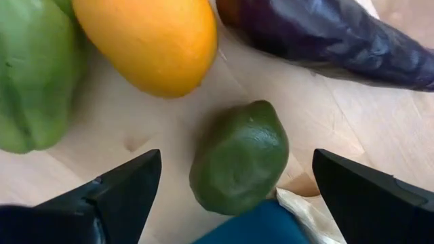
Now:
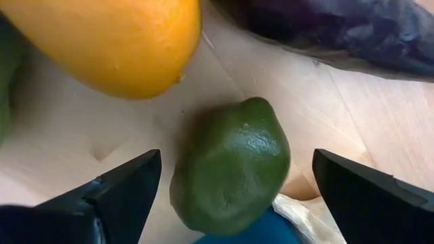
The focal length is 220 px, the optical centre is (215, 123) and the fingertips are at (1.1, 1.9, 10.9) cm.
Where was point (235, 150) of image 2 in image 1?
[242, 140]
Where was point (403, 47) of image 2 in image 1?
[376, 59]
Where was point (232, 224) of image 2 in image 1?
[240, 202]
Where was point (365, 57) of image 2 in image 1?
[346, 67]
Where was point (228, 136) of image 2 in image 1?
[236, 129]
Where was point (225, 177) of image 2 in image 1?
[234, 162]
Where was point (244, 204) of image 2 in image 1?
[250, 184]
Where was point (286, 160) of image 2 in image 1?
[285, 150]
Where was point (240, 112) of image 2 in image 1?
[247, 111]
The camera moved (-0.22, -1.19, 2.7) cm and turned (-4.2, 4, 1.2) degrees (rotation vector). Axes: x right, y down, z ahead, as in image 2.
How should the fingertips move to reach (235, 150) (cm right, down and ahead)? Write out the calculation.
Same point in image 1: (242, 140)
Lens distortion: small
Without the rotation = (242, 140) rotated by (4.2, -4, -1.2) degrees = (227, 123)
Parallax in y = 123 − 150 = -27 px
Pixels from centre = 123 − 123 = 0 px
Depth = (focal length × move down − pixels from centre × move ahead) ÷ parallax = (220 × (-1.19) − 0 × 2.7) ÷ (-27) = (-261.8 − 0) ÷ (-27) = -261.8 ÷ (-27) = 9.7 cm
Right of the camera = (x − centre x) × depth ÷ focal length = (235 − 215) × 9.7 ÷ 220 = 0.9 cm
Down from the camera = (y − centre y) × depth ÷ focal length = (150 − 123) × 9.7 ÷ 220 = 1.2 cm
From the fingertips = (right, down, depth) − fingertips = (0.9, 1.2, 9.7) − (1.1, 1.9, 10.9) = (-0.2, -0.7, -1.2) cm
If I closed now, would that point be between the fingertips? maybe
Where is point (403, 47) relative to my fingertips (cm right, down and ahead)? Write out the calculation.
Same point in image 1: (376, 59)
Lens distortion: small
Without the rotation = (376, 59) rotated by (4.2, -4, -1.2) degrees = (356, 41)
Parallax in x = 356 − 403 = -47 px
Pixels from centre = 356 − 215 = 141 px
Depth = (focal length × move right − pixels from centre × move ahead) ÷ parallax = (220 × (-0.22) − 141 × 2.7) ÷ (-47) = (-48.4 − 380.7) ÷ (-47) = -429.1 ÷ (-47) = 9.1 cm
Right of the camera = (x − centre x) × depth ÷ focal length = (403 − 215) × 9.1 ÷ 220 = 7.8 cm
Down from the camera = (y − centre y) × depth ÷ focal length = (47 − 123) × 9.1 ÷ 220 = -3.1 cm
From the fingertips = (right, down, depth) − fingertips = (7.8, -3.1, 9.1) − (1.1, 1.9, 10.9) = (6.7, -5.0, -1.8) cm
If I closed now, would that point be between the fingertips? no
